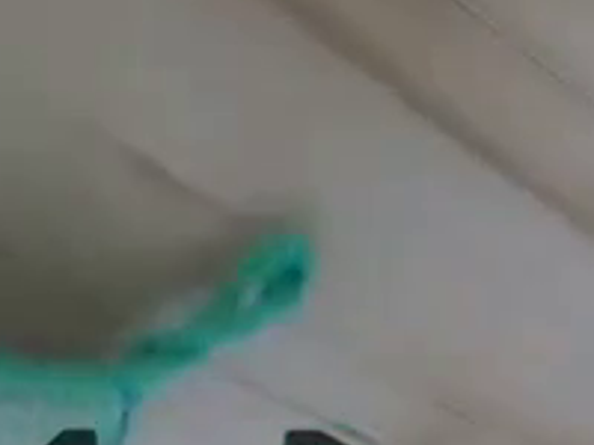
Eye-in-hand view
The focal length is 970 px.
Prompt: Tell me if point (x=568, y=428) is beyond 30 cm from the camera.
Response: no

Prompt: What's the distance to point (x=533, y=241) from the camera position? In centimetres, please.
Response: 13.7 cm

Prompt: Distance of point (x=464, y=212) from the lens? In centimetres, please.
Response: 13.2 cm

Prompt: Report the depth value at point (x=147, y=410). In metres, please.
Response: 0.145 m

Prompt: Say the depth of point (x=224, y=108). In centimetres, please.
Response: 11.8 cm

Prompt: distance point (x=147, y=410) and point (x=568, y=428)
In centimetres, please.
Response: 6.5 cm

